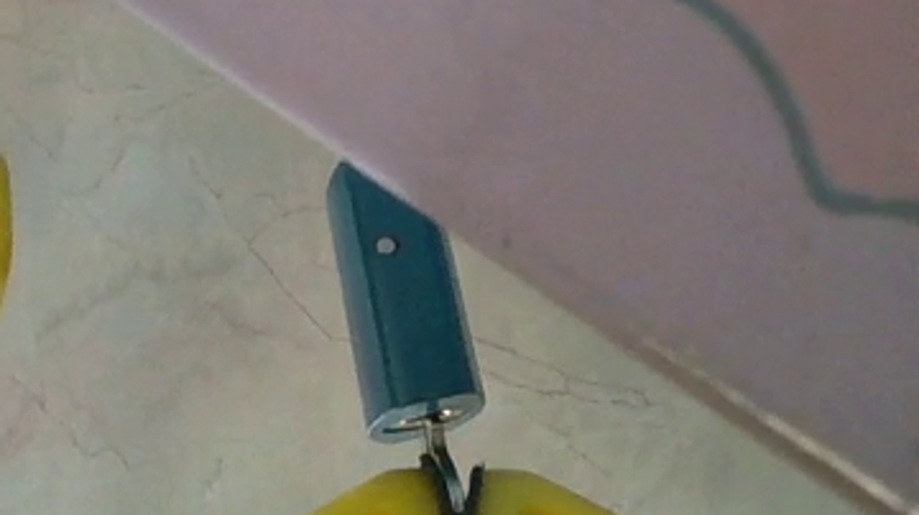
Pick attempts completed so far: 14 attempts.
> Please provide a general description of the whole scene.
A blue object with a metallic end and a small round silver dot lies on a pale, marbled surface with thin vein-like lines. A pinkish-purple panel with a dark curved line covers the upper right and hides part of the blue object. Yellow parts are visible at the bottom and left edges of the photo.
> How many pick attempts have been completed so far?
A total of 14 attempts have been completed so far.
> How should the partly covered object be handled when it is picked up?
Grasp its exposed sides gently.
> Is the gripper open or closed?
The state of the gripper cannot be determined with certainty from this view.
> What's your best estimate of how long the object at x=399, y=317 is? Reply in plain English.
At full length, the object at x=399, y=317 measures close to 0.024 meters.
